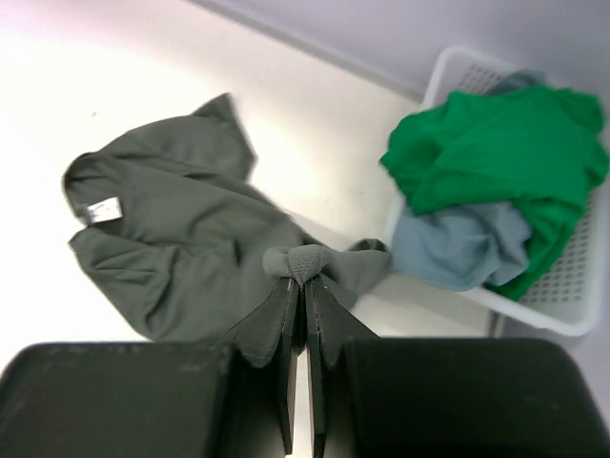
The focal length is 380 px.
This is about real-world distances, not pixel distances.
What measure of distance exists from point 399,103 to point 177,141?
1.160 ft

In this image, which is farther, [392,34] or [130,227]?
[392,34]

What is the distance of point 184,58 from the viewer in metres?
0.578

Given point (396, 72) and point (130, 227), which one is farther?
point (396, 72)

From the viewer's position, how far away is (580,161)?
0.389 metres

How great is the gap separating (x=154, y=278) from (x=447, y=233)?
331 mm

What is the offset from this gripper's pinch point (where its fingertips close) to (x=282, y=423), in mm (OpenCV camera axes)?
(-4, 22, -66)

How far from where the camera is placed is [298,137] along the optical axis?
56.0 centimetres

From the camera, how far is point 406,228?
0.404 metres

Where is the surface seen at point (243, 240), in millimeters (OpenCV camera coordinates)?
(-73, 17, 474)

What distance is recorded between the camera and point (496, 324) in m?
0.520

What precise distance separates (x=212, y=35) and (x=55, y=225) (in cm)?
37.3

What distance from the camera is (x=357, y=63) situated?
62.2cm

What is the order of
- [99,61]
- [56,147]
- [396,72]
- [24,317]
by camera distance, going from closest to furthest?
[24,317] < [56,147] < [99,61] < [396,72]

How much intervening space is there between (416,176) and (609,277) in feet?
0.860

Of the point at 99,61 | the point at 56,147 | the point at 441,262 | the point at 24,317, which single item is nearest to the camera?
the point at 441,262

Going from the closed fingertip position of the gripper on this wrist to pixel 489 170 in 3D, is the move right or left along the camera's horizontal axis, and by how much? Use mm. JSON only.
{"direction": "right", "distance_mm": 174}

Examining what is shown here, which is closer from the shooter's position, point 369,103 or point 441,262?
point 441,262

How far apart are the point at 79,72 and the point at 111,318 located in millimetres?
365

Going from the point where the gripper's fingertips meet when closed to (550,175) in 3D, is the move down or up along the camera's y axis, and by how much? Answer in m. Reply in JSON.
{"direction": "up", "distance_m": 0.070}

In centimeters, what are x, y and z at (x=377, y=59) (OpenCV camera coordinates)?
(12.5, -27.4, 61.0)

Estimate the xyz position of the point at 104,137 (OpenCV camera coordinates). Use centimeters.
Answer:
(-27.3, -12.4, 51.6)

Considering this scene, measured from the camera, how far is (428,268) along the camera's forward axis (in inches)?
15.14

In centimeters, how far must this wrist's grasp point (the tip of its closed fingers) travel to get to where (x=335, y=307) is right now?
4.6

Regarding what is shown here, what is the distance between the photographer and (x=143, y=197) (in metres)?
0.479

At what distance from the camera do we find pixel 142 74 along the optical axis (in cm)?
55.7

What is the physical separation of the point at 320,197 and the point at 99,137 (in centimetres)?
31.7
